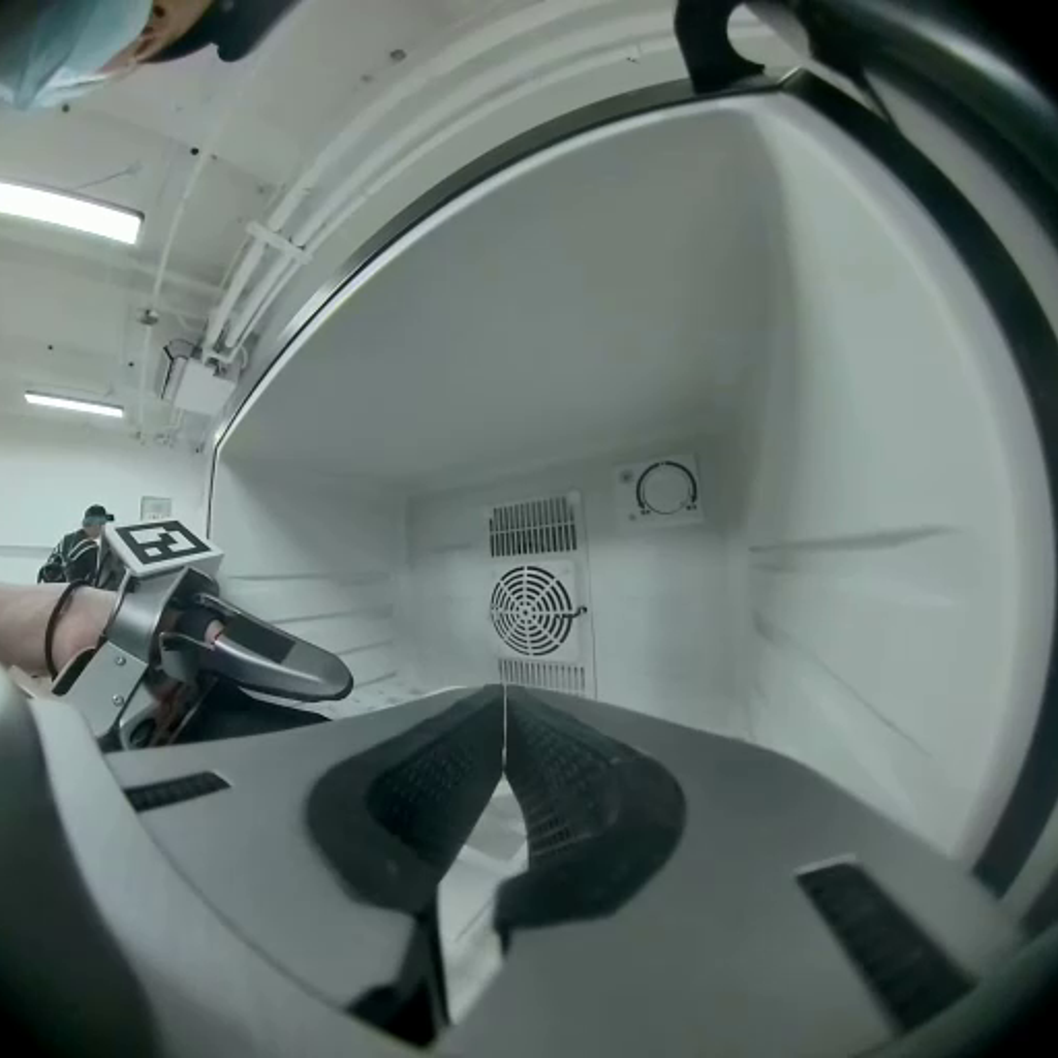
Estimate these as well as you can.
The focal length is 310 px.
- Looking at the round fan near (532,612), how wide is it?
- 0.079 m
- What's the depth to the round fan near (532,612)?
- 0.261 m
